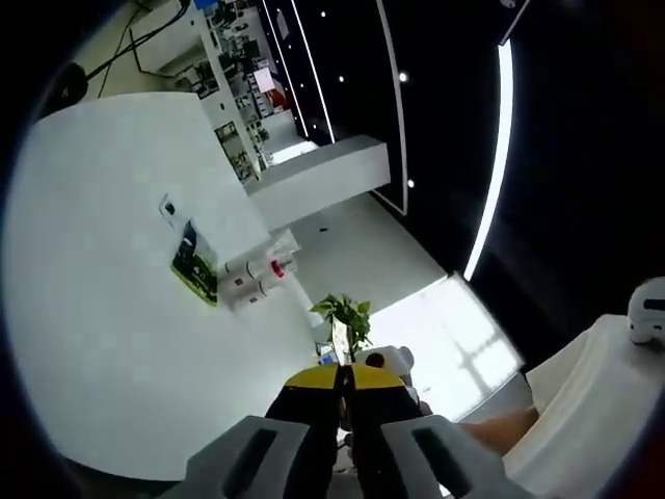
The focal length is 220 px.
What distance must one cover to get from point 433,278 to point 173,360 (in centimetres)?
307.7

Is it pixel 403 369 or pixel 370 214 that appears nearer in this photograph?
pixel 403 369

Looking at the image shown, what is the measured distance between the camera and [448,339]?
2.345 m

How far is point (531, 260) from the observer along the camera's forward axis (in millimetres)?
1725

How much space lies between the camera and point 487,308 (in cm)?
241.7

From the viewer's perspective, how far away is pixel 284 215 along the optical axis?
2.922 meters

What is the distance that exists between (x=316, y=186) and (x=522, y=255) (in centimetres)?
271.9

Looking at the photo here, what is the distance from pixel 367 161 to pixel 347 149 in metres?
0.335

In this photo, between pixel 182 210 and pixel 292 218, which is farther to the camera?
pixel 292 218

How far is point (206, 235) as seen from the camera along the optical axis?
41.6cm

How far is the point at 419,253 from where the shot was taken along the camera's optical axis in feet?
10.367

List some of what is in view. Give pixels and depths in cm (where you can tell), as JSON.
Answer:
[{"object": "worktop", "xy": [92, 270]}, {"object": "bottles", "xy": [255, 279], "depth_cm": 40.0}]

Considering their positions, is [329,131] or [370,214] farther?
[329,131]

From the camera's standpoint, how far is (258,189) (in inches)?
100.61

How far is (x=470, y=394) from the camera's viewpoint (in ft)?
6.125

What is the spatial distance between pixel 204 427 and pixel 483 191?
281.2 centimetres

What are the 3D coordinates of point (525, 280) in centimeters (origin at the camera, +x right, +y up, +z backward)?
(211.6, -19.9, -188.0)

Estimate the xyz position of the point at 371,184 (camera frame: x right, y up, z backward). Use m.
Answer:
(0.439, 1.175, -3.136)
